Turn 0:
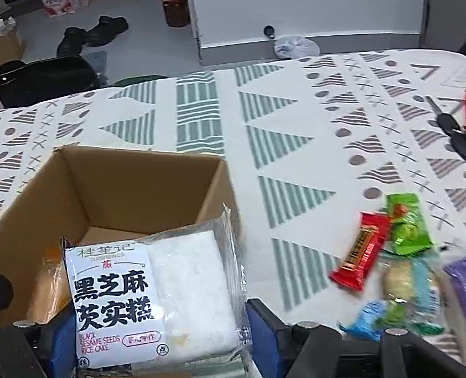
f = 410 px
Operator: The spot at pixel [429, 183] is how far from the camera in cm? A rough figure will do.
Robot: Around 40 centimeters.
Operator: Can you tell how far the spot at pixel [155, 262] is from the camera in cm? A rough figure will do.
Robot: Around 13 centimeters.
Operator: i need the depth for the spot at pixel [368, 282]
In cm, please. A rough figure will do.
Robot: Around 32 centimeters.
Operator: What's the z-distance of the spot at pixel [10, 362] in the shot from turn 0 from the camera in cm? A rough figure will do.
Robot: Around 7 centimeters.
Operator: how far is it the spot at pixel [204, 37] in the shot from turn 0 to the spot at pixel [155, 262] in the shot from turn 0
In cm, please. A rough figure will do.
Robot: Around 152 centimeters.
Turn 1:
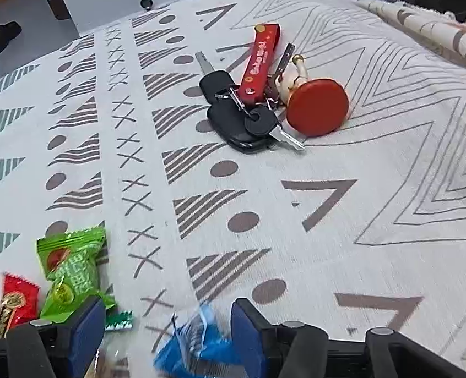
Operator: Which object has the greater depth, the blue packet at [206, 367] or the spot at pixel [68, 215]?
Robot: The spot at pixel [68, 215].
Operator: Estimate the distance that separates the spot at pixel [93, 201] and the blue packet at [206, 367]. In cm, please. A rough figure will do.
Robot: Around 15 centimeters.
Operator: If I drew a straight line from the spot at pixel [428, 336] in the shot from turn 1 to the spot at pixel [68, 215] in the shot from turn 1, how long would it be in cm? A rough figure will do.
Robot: Around 24 centimeters.
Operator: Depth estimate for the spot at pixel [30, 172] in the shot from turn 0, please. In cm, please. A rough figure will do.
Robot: Around 49 centimeters.
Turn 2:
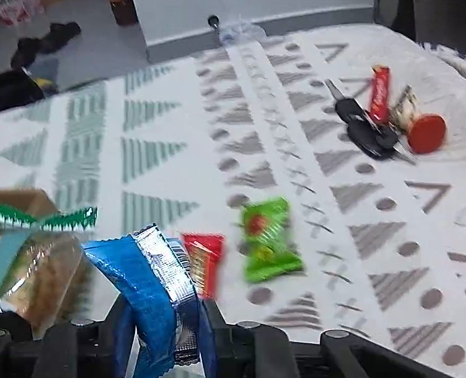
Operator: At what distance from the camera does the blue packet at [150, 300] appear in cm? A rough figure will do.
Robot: Around 13 centimeters.
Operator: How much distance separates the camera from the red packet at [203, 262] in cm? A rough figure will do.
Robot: Around 32 centimeters.
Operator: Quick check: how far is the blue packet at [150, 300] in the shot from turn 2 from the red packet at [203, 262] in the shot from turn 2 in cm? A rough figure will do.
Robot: Around 19 centimeters.
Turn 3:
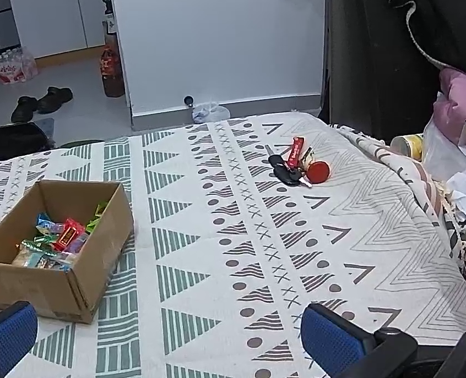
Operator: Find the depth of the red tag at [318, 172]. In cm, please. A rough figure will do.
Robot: Around 73 centimeters.
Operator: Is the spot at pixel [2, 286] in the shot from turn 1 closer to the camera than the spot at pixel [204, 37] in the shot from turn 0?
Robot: Yes.
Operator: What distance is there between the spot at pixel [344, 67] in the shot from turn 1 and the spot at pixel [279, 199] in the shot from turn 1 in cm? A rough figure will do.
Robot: Around 12 centimeters.
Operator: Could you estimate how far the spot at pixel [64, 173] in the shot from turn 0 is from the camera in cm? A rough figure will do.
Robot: Around 35 centimeters.
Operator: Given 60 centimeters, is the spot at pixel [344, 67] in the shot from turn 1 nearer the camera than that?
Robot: Yes.
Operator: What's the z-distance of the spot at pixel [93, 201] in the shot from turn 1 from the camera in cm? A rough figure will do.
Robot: Around 28 centimeters.
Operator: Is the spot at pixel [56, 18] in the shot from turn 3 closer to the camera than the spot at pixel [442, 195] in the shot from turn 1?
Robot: No.
